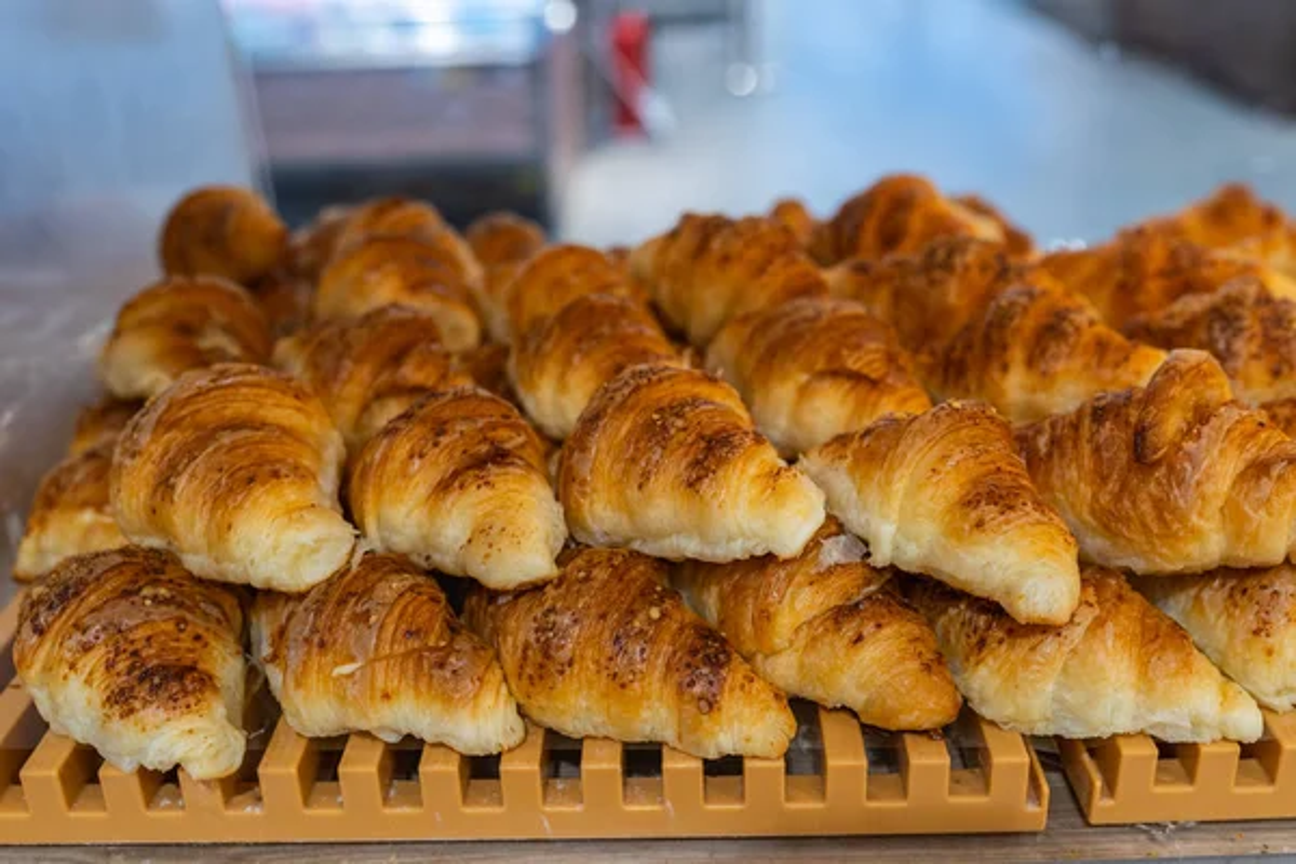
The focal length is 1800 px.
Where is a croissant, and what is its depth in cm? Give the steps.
Location: (1087, 666)
Endpoints: (910, 597), (1256, 709)
Size in the image = √((1256 − 910)² + (709 − 597)²) = 364 px
Physical size ≈ 11.5 cm
Distance = focal length × physical size ÷ size in the image = 1800 × 11.5 ÷ 364 = 56.9 cm
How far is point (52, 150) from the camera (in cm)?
71.7
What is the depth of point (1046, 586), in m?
0.563
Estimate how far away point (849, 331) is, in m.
0.612
